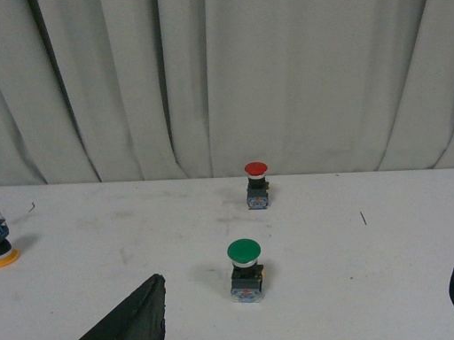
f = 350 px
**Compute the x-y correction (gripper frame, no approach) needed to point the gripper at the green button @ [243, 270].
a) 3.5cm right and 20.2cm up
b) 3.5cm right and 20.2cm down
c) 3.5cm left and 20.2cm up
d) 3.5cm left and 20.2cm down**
d) 3.5cm left and 20.2cm down

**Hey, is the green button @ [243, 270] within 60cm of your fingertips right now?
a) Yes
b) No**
a) Yes

